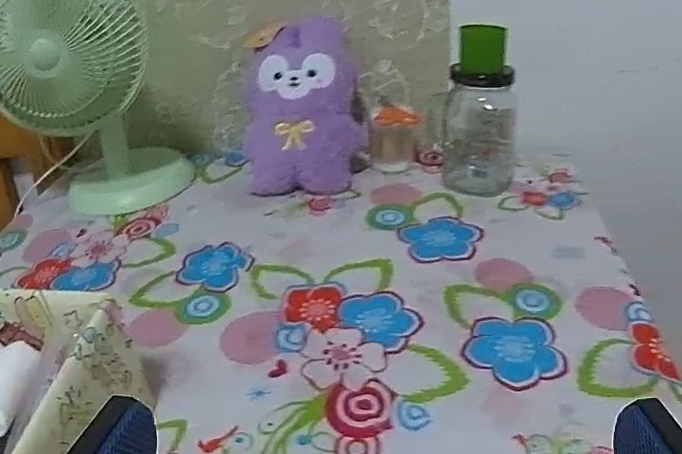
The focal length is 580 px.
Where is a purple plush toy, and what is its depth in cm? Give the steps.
Position in the image: (306, 136)
Opposite edges: (247, 105), (351, 105)
Apparent span = 351 - 247 = 104 px
True span ≈ 12.3 cm
Depth = focal length × true span / apparent span = 580 × 12.3 / 104 = 68.6 cm
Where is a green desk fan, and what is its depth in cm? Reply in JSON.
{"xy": [59, 17], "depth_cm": 48.6}
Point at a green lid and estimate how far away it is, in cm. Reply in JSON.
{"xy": [484, 43], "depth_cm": 58.1}
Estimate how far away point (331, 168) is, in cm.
65.6
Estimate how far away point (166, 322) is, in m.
0.47
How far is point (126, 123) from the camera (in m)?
0.78
